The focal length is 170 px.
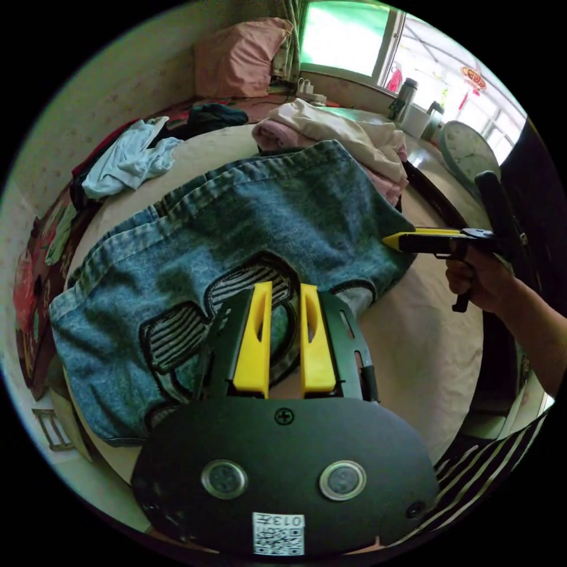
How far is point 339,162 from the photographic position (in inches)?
7.59

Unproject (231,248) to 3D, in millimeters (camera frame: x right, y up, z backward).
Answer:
(-58, 43, -171)

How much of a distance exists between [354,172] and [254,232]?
0.563ft

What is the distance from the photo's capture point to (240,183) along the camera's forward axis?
0.587 feet

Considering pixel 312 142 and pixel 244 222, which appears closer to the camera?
pixel 244 222

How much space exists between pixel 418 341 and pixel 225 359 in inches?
9.26

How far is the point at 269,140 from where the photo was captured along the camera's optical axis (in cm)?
23.4

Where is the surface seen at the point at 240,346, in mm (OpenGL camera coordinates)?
(-22, -29, -76)

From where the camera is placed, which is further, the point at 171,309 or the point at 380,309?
the point at 380,309

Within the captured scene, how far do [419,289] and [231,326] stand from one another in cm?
25.8

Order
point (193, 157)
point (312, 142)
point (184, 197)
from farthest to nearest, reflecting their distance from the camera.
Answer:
point (193, 157) > point (312, 142) > point (184, 197)

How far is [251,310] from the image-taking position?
9.6 cm

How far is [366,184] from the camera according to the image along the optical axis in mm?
195

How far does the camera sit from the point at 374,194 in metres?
0.20

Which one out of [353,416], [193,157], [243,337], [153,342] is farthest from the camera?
[193,157]

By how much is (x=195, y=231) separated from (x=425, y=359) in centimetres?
34.4

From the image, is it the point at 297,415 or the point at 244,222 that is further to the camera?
the point at 244,222

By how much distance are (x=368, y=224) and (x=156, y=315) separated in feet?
0.90

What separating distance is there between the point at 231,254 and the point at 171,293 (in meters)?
0.08

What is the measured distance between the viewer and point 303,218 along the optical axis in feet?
0.60

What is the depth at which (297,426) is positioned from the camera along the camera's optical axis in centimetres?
4.3

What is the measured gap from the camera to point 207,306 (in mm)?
140

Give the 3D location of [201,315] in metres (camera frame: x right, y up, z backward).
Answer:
(-0.075, -0.024, -0.138)
